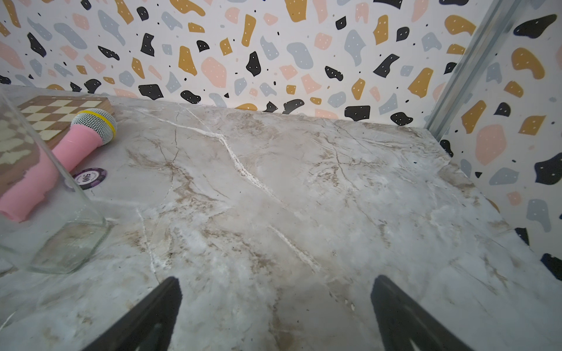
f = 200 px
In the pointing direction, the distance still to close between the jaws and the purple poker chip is 7 inches.
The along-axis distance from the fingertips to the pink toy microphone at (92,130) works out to 8 inches.
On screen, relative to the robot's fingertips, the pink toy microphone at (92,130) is higher.
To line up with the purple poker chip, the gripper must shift left.
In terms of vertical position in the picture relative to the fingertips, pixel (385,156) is further up.
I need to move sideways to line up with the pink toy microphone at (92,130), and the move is 11 inches to the left.
